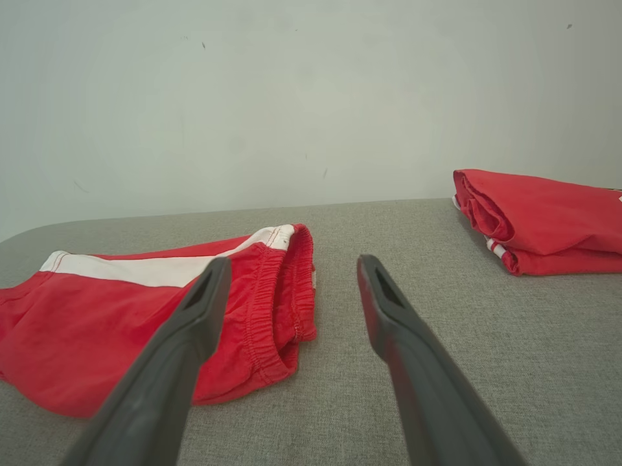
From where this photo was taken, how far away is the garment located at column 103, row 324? 26 cm
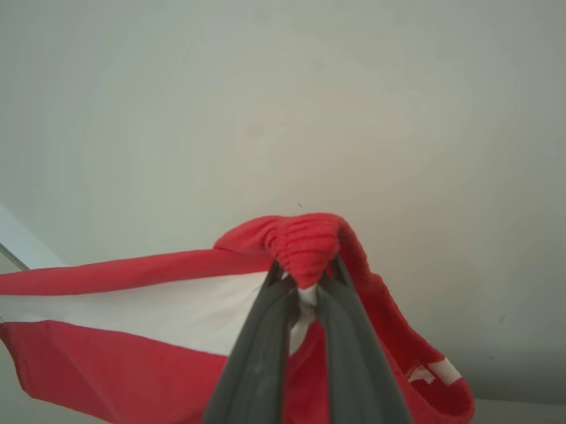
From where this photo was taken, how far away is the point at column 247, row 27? 24 cm
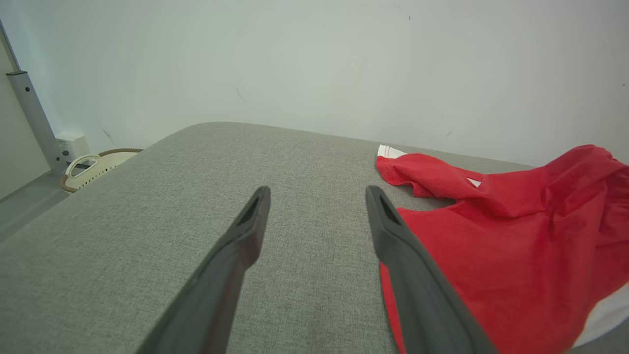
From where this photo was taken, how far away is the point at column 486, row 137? 60 cm
